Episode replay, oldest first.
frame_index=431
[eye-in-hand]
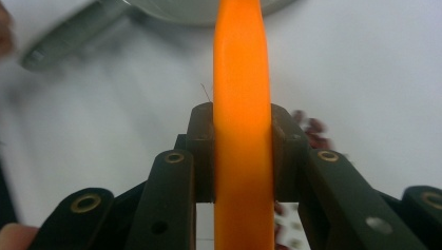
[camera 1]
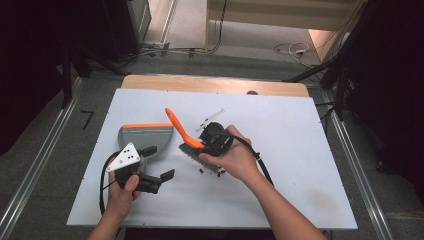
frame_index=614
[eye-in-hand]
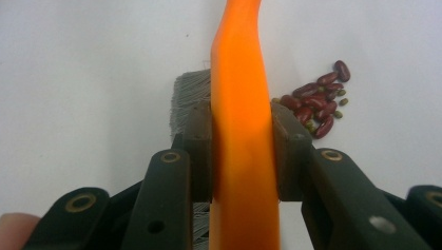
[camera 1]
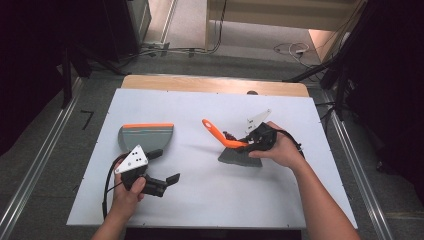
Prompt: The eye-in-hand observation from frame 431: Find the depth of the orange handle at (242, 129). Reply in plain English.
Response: Approximately 2.9 inches.

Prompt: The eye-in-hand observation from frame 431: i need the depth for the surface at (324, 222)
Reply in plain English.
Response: Roughly 2.5 inches from the viewpoint.

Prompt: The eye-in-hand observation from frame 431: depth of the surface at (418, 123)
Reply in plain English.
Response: About 6.9 inches.

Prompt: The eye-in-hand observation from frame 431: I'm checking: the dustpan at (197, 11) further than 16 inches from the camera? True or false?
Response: False

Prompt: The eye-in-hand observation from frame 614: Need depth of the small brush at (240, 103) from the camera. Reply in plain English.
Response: The camera is 3.4 inches from the small brush at (240, 103).

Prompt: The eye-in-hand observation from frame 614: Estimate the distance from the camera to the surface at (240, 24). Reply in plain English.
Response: Approximately 3.6 inches.

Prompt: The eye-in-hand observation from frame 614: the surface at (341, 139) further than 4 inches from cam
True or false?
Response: True

